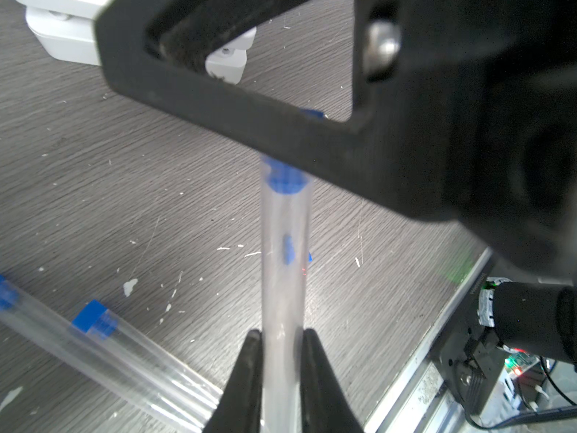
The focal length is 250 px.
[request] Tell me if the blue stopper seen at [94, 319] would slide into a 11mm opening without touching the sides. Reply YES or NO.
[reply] NO
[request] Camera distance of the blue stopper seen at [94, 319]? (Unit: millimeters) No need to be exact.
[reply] 146
